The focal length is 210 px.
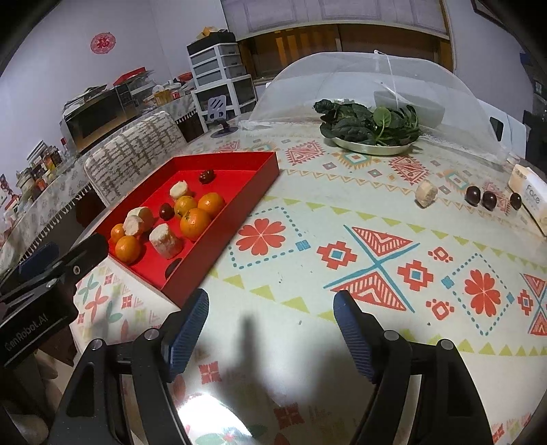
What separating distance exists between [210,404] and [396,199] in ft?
0.929

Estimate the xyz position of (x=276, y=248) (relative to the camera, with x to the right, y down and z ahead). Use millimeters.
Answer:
(6, 12, 206)

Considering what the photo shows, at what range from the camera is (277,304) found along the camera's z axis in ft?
0.540

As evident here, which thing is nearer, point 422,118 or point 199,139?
point 422,118

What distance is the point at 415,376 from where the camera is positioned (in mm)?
97

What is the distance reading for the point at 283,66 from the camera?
123.8 cm

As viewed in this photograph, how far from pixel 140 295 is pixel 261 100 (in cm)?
53.3

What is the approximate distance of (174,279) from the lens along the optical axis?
0.527 ft

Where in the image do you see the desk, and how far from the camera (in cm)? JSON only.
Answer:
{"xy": [342, 212], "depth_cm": 22.4}

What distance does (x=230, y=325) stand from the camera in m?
0.158

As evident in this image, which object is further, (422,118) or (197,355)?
(422,118)

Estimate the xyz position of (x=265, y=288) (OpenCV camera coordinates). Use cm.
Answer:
(-0.4, 4.5, 17.8)

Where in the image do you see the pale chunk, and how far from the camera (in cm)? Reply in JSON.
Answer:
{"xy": [426, 193], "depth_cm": 18.6}

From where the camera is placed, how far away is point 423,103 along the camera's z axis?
333 millimetres

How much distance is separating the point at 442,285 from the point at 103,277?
0.400 meters

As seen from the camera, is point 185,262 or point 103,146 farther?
point 103,146

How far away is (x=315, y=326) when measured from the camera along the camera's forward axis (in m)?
0.146

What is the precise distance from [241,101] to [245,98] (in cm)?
6.8

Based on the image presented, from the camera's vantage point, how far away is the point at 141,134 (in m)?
0.574
